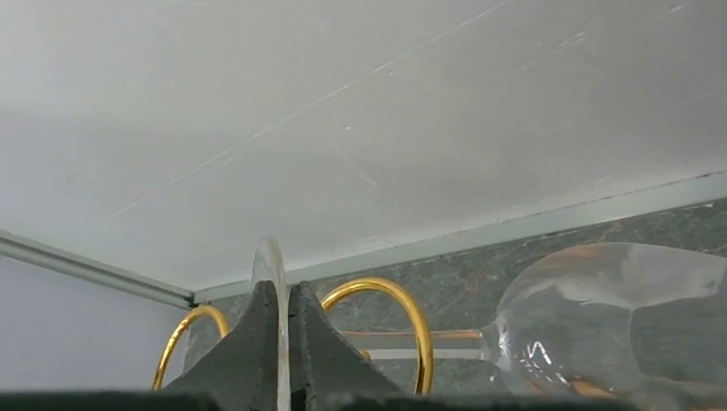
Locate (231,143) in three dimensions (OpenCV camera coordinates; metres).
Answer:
(-0.117, -0.054, 0.478)

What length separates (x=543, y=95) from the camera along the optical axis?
390 mm

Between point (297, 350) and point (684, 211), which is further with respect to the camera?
point (684, 211)

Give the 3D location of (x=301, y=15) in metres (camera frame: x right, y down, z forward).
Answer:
(-0.039, -0.115, 0.337)

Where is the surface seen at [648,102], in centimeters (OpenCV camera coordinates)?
(18.5, -6.7, 38.8)

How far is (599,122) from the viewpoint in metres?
0.412

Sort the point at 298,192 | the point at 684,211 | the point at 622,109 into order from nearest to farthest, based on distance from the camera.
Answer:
the point at 622,109 → the point at 684,211 → the point at 298,192

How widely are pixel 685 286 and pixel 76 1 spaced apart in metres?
0.463

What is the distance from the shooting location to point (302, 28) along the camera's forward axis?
34.7 centimetres

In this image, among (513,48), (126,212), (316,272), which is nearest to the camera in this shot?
(513,48)

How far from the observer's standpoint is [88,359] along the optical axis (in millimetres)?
817

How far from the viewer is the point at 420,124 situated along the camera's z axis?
0.431 metres

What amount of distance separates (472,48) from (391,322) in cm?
32.9

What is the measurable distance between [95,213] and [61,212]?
0.049 meters

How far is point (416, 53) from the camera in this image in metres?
0.361

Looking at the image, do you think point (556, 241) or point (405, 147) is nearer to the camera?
point (405, 147)

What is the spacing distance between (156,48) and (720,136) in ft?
1.299

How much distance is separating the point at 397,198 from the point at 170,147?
0.222 metres

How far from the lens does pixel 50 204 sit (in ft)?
2.091

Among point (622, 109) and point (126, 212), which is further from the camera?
point (126, 212)

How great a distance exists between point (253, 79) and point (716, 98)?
0.303 m

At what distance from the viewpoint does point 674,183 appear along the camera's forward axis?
1.498 feet

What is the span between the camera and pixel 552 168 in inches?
18.53
